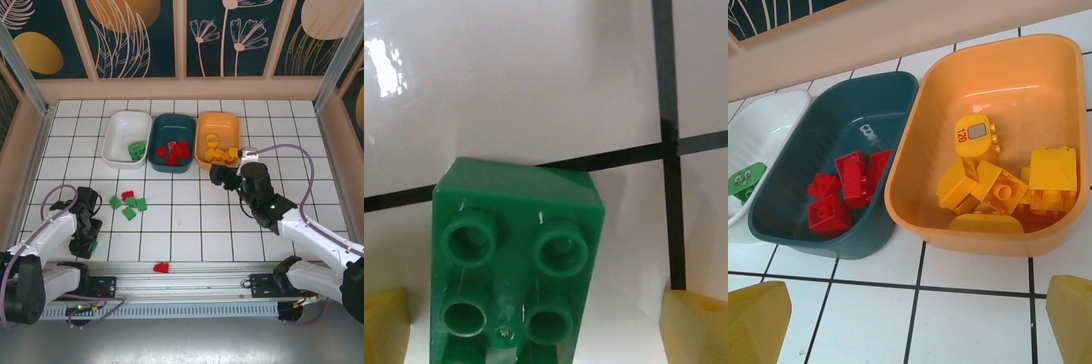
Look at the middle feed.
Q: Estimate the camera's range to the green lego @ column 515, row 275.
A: 0.070 m
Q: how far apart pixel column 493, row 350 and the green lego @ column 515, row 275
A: 0.021 m
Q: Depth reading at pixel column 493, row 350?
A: 0.077 m
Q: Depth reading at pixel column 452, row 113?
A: 0.074 m
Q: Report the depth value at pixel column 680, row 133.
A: 0.077 m
